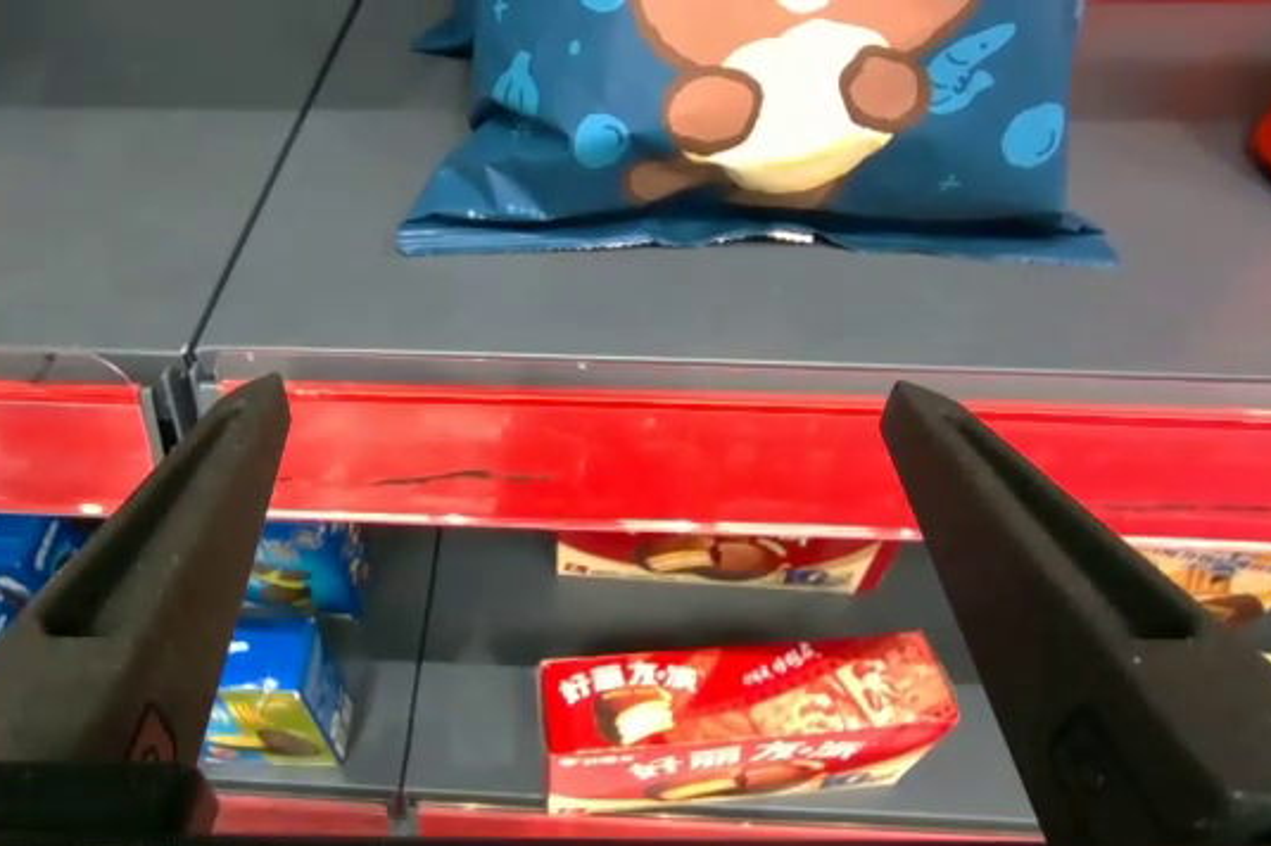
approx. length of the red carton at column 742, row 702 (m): 0.25
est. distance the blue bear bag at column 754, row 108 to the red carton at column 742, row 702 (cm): 37
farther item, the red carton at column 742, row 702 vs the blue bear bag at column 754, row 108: red carton
